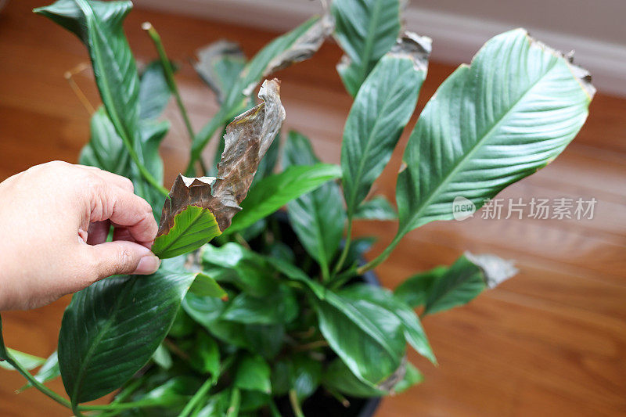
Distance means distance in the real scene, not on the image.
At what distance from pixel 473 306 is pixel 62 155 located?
2.95 feet

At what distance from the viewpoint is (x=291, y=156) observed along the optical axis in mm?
692

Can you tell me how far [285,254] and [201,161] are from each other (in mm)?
179

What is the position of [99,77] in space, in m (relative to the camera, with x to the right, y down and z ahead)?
(-0.21, -0.13, 0.50)

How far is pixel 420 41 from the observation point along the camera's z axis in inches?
20.2

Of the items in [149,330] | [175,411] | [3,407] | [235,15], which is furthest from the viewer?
[235,15]

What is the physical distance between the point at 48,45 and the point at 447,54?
3.24 feet

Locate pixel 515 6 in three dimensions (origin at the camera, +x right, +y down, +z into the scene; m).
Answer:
(0.46, -0.46, 1.14)

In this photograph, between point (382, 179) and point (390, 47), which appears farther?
point (382, 179)

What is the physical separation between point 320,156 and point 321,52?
0.31 m

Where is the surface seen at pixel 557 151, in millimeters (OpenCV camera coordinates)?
(212, -50, 432)

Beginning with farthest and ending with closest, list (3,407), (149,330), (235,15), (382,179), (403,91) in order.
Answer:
(235,15) → (382,179) → (3,407) → (403,91) → (149,330)

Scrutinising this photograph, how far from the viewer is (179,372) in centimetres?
69

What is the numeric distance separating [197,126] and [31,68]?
1.47 feet

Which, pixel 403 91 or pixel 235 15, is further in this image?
pixel 235 15

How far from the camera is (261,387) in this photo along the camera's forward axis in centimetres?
59

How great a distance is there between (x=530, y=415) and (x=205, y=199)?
76 centimetres

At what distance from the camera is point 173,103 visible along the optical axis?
116 cm

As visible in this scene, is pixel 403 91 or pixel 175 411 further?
pixel 175 411

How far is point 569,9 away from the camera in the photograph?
3.64ft

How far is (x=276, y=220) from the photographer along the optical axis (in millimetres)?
763

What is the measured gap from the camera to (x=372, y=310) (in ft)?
1.90

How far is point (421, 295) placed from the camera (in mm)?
692
